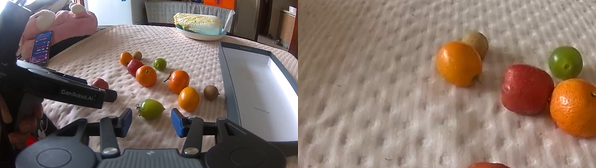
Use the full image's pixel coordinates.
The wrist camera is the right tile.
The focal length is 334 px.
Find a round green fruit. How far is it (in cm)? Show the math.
Position in the image: (565, 61)
Endpoints: (548, 66), (582, 59)
Size in the image = √((582 - 548)² + (66 - 59)²) = 35 px
Physical size ≈ 2.7 cm
Depth = focal length · physical size / size in the image = 334 · 2.7 / 35 = 25.8 cm
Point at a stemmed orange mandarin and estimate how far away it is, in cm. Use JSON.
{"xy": [579, 107], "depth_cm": 19.6}
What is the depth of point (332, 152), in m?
0.186
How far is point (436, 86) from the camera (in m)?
0.238
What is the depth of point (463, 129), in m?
0.210
